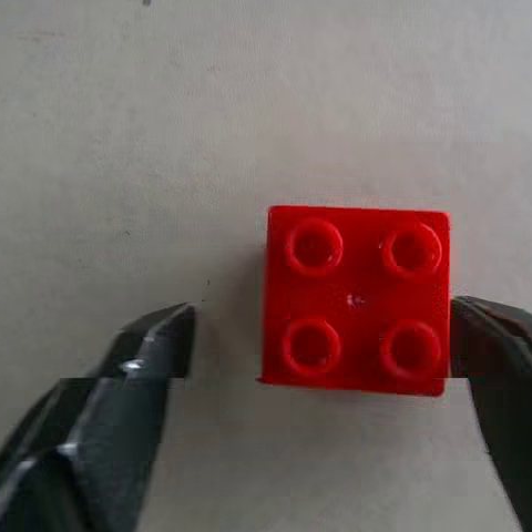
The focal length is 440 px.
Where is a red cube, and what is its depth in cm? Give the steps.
Position in the image: (358, 305)
Edge pixels: (265, 296), (448, 304)
Size in the image = sqrt((448 - 265)^2 + (304 - 296)^2) = 183 px
Actual size: about 3.6 cm
Depth = focal length * actual size / size in the image = 440 * 3.6 / 183 = 8.7 cm
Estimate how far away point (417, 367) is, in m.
0.082
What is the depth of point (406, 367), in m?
0.084
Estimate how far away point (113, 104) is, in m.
0.116
